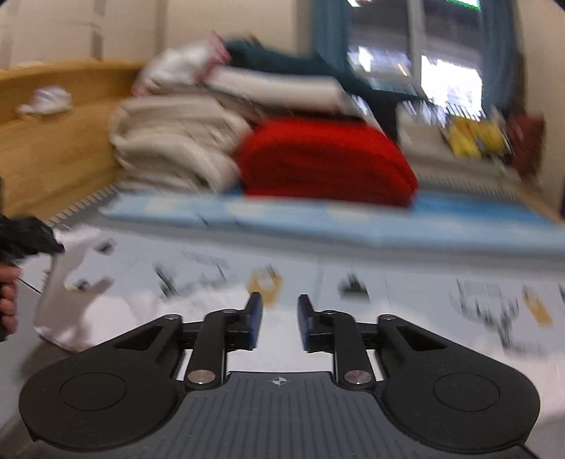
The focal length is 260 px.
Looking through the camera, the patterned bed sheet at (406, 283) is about 51 centimeters away.
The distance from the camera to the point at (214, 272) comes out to 55 centimeters.
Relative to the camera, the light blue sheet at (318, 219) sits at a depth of 75 centimeters.
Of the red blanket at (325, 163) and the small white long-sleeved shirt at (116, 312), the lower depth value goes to the small white long-sleeved shirt.
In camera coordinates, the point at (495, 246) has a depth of 61 centimeters.
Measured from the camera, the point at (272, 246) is 65 centimeters away.
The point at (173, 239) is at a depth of 67 centimeters.
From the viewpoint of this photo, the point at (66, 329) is 35 centimeters away.
